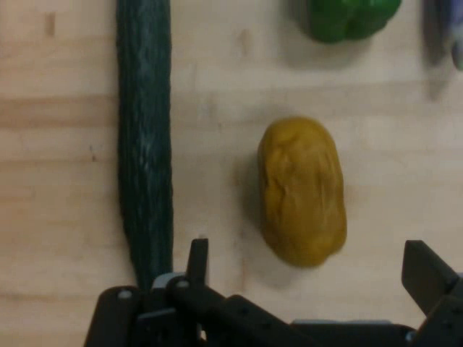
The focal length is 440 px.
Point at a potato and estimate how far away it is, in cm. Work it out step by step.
Position in the image: (302, 191)
Edges: (299, 116), (305, 268)
Apparent size = √((305 - 299)² + (268 - 116)²) = 152 px
Real size ≈ 9.5 cm
Depth = focal length · real size / apparent size = 440 · 9.5 / 152 = 27.5 cm
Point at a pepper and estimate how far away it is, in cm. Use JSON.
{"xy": [348, 15], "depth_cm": 28.0}
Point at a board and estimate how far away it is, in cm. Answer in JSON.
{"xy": [58, 181], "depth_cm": 31.8}
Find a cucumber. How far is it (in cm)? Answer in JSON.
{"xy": [145, 136], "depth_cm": 28.1}
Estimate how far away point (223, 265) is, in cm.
30.0
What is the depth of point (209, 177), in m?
0.311
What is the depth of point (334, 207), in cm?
25.6
